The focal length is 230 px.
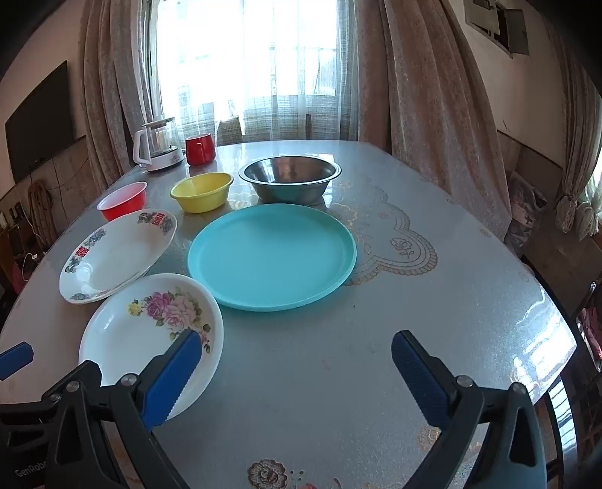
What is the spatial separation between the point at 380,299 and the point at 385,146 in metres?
0.98

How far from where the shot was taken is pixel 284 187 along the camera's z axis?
0.32m

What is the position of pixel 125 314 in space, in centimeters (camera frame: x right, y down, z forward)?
(-18.0, 5.4, 19.0)

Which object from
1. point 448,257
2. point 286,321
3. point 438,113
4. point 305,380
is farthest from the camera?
point 438,113

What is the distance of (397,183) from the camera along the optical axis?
475 mm

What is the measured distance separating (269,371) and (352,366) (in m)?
0.07

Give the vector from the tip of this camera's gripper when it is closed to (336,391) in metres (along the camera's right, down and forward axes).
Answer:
(0.030, 0.062, 0.027)

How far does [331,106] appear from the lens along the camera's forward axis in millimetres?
951

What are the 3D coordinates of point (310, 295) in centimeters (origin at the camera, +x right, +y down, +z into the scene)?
(1.5, 3.2, 22.8)

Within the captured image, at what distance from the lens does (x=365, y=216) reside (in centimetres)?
35.3

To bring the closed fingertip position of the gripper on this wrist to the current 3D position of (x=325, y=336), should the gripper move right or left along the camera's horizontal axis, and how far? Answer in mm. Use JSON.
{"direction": "right", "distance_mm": 25}

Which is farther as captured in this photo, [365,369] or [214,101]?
[214,101]

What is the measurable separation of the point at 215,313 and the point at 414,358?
0.15 meters

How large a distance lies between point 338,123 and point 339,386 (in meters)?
1.17

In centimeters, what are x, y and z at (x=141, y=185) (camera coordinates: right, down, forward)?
(-31.6, -15.8, 37.6)

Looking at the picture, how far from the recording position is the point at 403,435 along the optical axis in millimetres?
122

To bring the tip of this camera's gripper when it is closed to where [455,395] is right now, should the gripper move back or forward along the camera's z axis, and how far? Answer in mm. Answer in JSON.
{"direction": "back", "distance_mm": 76}

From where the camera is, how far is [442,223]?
346 mm

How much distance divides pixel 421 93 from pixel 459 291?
926 millimetres

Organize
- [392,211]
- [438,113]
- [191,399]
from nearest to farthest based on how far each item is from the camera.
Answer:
[191,399] < [392,211] < [438,113]

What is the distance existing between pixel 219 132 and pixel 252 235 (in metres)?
0.98

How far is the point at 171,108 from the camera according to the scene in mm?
812

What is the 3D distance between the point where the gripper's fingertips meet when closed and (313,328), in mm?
77

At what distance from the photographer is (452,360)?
165 millimetres

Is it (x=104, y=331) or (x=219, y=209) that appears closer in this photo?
(x=104, y=331)

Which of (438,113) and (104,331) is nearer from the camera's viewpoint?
(104,331)

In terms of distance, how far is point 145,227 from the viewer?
0.30 metres
